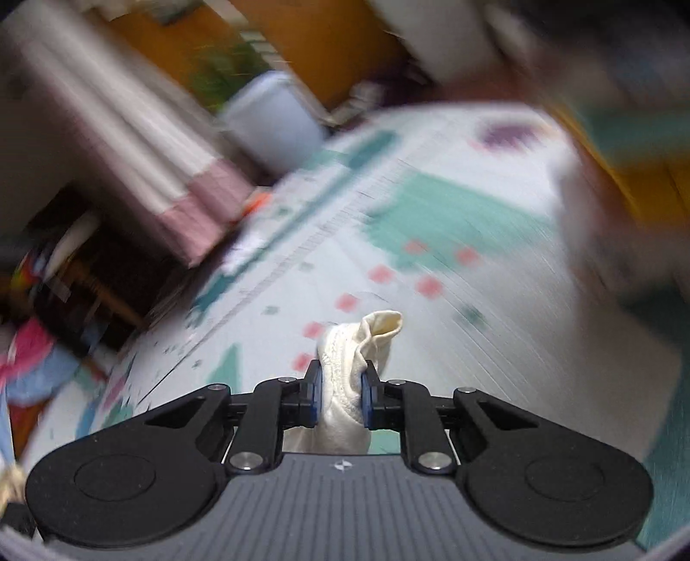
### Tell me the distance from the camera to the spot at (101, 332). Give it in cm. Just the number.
120.9

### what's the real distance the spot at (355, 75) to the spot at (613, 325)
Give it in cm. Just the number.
157.5

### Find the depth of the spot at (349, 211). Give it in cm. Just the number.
56.0

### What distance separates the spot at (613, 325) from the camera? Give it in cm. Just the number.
15.1

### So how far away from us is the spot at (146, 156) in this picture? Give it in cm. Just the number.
69.4

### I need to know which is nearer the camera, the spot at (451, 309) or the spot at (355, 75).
spot at (451, 309)

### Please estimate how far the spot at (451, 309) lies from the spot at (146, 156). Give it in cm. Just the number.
84.4

